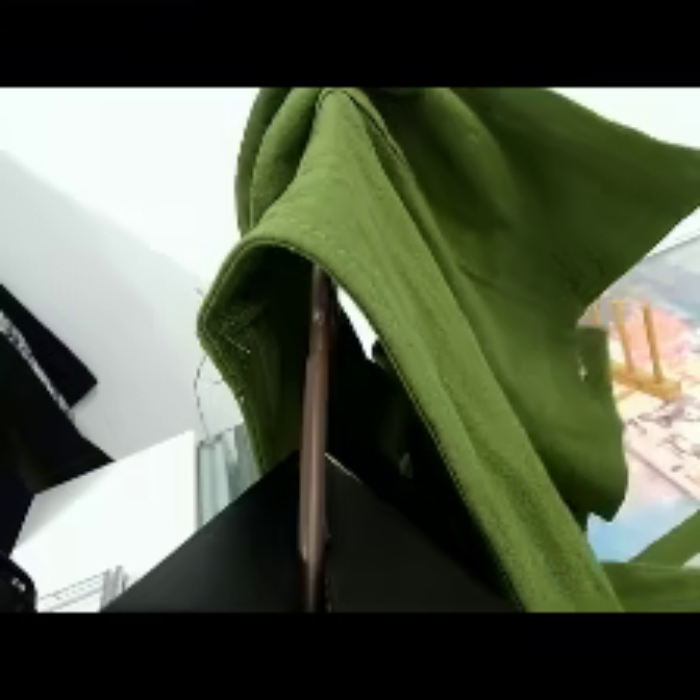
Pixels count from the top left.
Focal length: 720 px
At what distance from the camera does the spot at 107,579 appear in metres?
approximately 0.853m
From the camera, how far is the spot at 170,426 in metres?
approximately 1.241m
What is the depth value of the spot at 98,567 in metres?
approximately 0.891m
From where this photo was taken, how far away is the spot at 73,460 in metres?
approximately 1.251m
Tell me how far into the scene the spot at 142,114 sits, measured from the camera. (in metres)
approximately 1.042m
